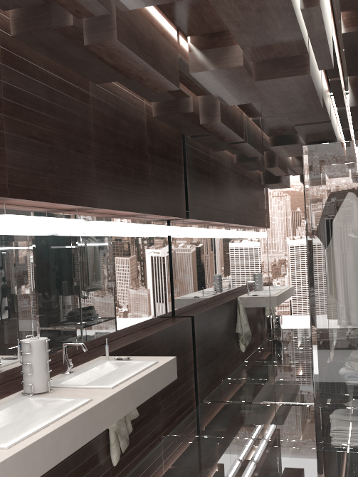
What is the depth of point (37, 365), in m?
2.90
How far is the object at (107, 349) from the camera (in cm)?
373.2
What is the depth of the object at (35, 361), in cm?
295.9
